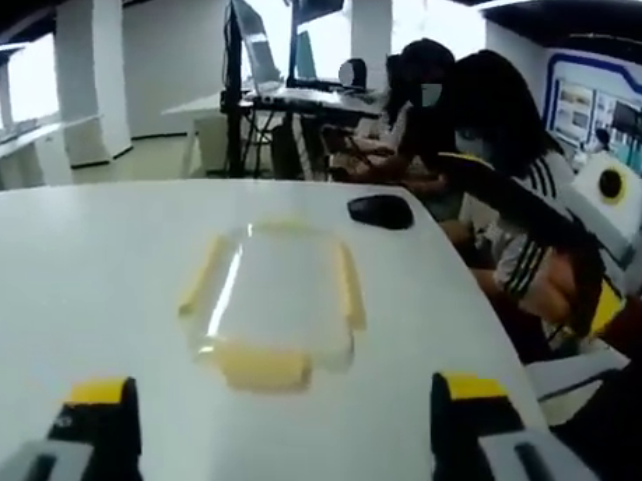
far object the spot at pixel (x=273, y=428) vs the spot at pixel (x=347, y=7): The spot at pixel (x=347, y=7).
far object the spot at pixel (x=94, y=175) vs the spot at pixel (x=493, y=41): The spot at pixel (x=493, y=41).
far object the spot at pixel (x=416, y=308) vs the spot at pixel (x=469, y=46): The spot at pixel (x=469, y=46).
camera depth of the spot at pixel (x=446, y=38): 3.64 m.
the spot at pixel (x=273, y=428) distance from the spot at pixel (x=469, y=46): 5.53 m.
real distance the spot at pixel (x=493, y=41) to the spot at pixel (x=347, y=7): 2.61 m.
